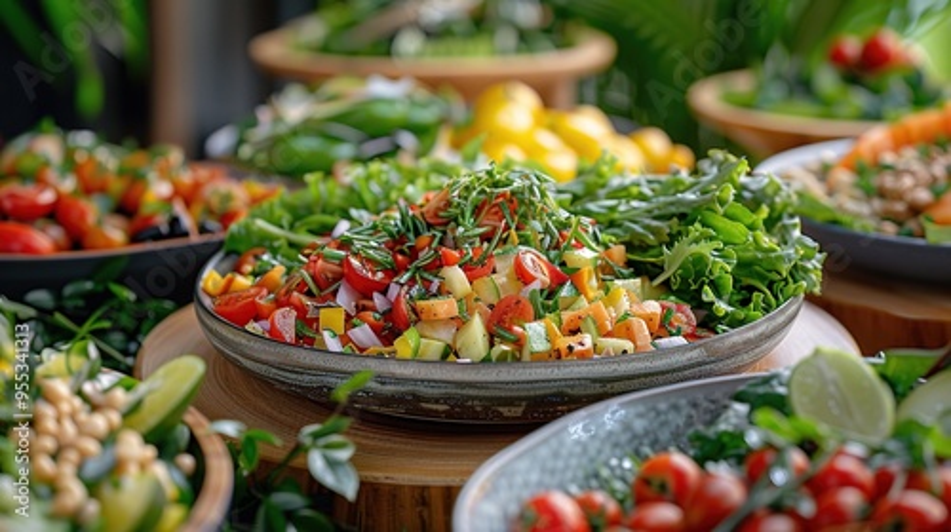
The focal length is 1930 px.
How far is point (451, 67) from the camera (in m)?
1.925
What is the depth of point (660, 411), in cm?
81.3
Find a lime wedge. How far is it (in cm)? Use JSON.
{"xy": [841, 394], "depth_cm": 78.1}
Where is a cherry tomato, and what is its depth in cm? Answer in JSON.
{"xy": [666, 477], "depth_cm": 73.1}
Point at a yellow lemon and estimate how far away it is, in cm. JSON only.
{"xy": [510, 97], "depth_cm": 154.2}
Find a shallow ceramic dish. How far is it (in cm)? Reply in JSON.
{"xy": [487, 379], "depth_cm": 86.5}
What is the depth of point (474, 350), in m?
0.883
